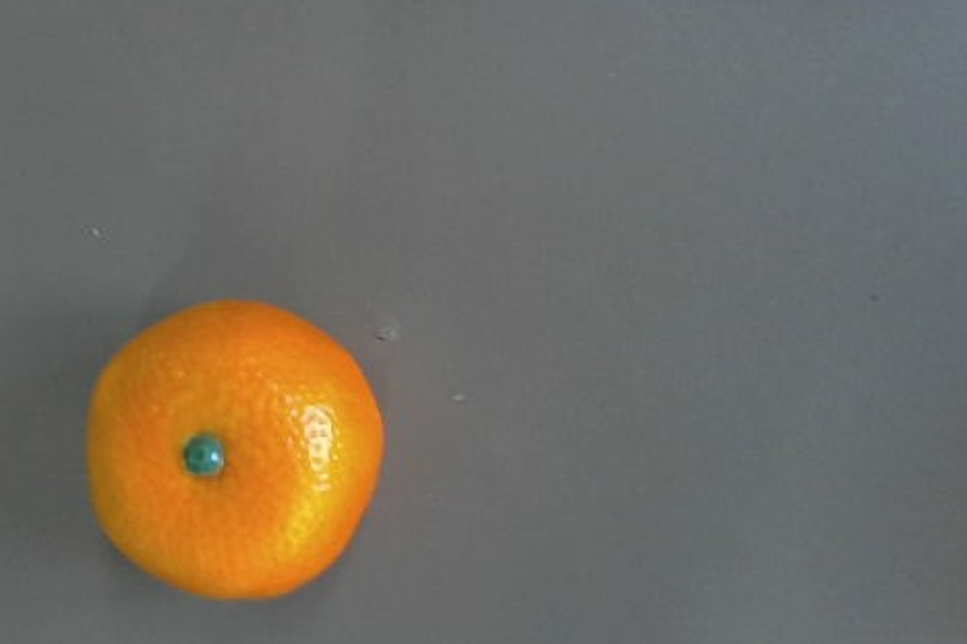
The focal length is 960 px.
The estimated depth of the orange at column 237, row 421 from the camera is 21.3 centimeters.
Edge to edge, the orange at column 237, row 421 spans 7.0 centimeters.
